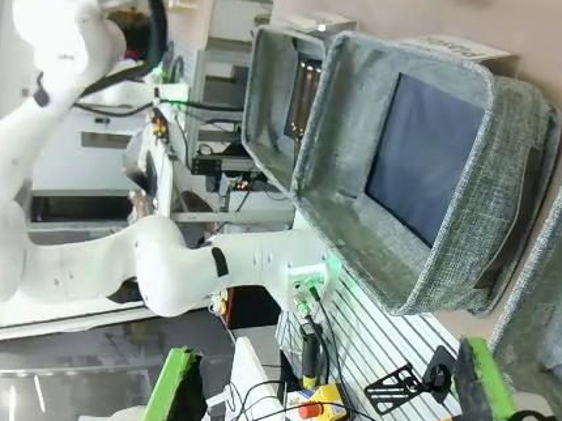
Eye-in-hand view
pixel 246,187 z-depth: 248.3cm
the basket at 426,160 or pixel 505,7 in front: Pixel 505,7
extra camera distance pixel 124,373 compared to pixel 379,50: 278.7cm
pixel 416,241 camera depth: 51.4cm
pixel 516,162 camera distance: 33.8cm
pixel 77,195 range from camera: 538.9cm
direct distance pixel 77,195–the basket at 426,160: 553.7cm
distance between pixel 516,162 and pixel 379,50: 23.1cm
